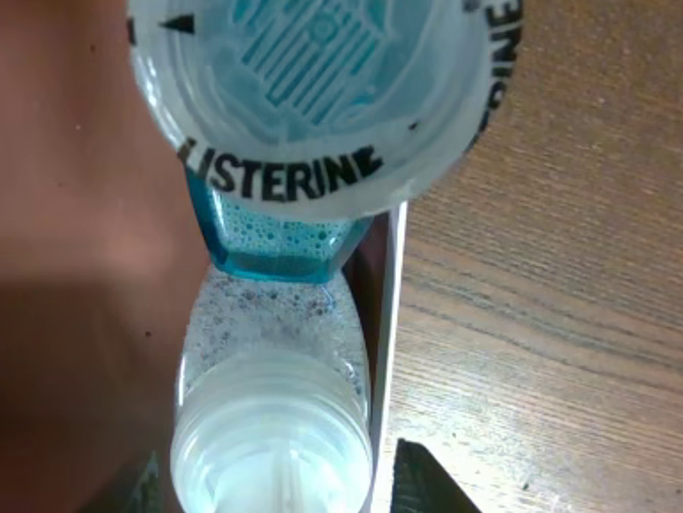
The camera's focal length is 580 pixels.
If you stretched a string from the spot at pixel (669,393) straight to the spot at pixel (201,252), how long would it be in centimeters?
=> 21.2 centimetres
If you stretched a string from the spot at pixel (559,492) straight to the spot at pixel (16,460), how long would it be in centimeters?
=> 24.3 centimetres
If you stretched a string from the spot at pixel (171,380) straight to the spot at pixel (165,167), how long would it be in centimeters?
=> 9.3 centimetres
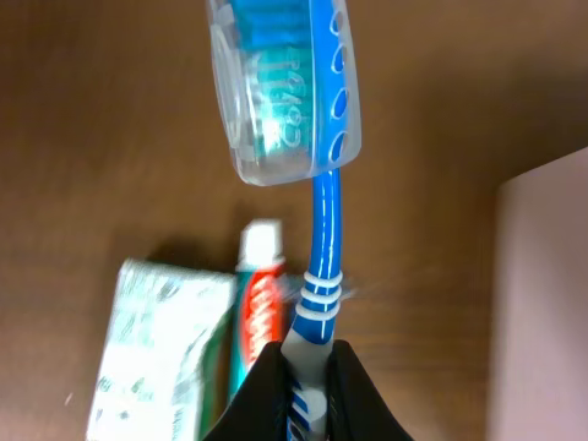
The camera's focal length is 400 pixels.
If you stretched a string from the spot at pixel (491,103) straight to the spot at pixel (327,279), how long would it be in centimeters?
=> 22.0 centimetres
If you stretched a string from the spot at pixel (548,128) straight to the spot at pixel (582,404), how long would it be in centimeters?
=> 16.9 centimetres
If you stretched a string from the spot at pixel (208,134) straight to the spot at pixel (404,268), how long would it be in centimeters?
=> 14.3 centimetres
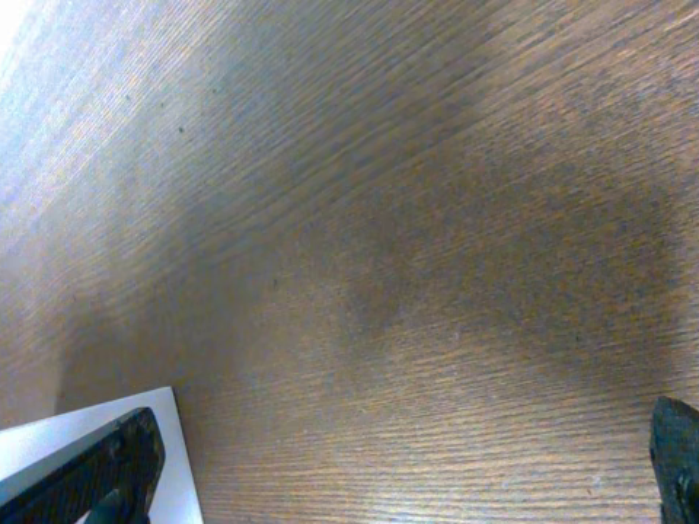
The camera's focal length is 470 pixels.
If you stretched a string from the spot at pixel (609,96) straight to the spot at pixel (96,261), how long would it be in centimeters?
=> 30.7 centimetres
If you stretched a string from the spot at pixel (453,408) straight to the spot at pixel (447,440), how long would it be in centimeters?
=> 1.2 centimetres
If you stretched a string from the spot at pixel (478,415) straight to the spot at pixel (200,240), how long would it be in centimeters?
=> 15.9 centimetres
